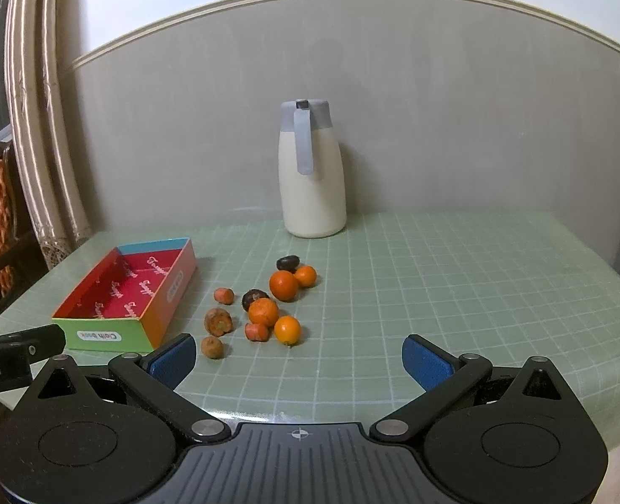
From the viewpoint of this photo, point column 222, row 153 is 704 millimetres away.
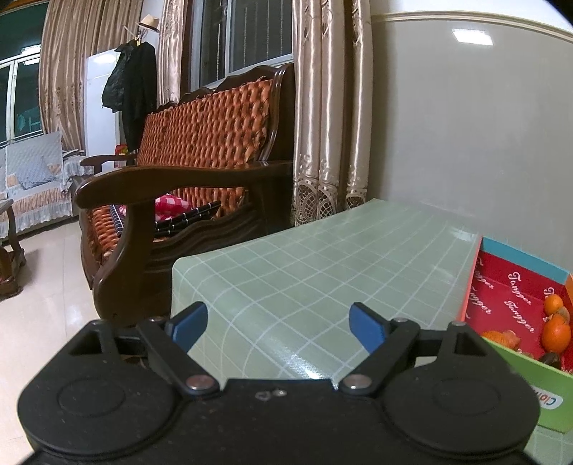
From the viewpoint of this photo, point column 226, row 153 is 850 millimetres away.
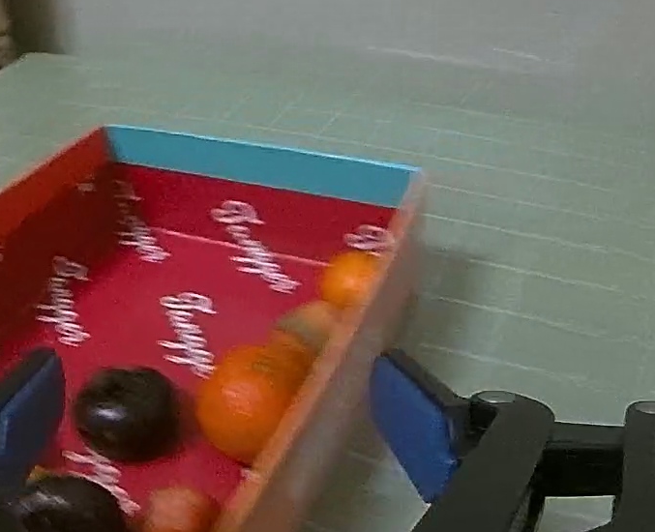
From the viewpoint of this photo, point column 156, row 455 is 243 millimetres away.
